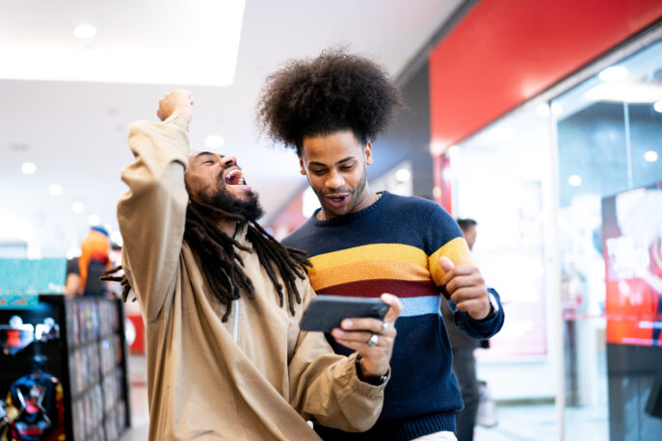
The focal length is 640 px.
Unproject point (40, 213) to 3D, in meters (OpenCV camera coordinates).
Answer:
(-7.84, -0.20, 17.30)

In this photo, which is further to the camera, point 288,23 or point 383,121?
point 288,23

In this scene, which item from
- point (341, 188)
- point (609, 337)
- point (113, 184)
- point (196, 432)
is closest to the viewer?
point (196, 432)

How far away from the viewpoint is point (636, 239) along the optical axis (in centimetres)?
348

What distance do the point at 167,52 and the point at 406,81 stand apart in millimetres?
2790

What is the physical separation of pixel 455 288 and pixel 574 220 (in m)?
3.14

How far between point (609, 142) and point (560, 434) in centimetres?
206

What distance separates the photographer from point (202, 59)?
7.63m

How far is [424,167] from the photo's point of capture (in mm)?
6420

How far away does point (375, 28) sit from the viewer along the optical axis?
20.8 ft

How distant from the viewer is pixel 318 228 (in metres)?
1.81

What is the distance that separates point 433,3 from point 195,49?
9.88 feet

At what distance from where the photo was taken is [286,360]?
149 centimetres

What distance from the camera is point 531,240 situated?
6616mm

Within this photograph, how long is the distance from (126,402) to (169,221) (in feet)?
15.3

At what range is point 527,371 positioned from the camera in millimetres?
6736

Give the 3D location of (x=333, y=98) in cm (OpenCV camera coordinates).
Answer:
(1, -34, 178)

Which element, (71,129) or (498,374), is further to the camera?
(71,129)

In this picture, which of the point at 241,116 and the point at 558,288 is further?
the point at 241,116

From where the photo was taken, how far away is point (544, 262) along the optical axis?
6730 mm

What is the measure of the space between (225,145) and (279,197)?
554 centimetres

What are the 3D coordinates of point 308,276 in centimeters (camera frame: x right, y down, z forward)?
(-6, 15, 173)

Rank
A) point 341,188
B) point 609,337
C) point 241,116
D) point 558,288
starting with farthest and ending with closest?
point 241,116, point 558,288, point 609,337, point 341,188
